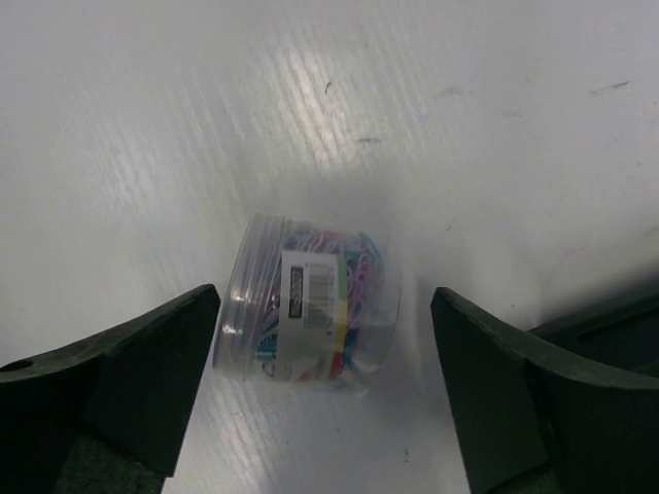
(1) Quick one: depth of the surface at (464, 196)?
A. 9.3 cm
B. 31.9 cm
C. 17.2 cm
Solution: C
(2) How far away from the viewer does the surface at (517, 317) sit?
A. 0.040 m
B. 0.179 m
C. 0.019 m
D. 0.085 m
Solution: B
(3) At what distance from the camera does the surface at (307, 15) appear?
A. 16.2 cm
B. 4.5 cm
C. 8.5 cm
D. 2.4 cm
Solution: A
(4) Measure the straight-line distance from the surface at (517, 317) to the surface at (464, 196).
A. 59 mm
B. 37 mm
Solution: A
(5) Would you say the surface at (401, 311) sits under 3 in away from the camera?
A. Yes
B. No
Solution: B
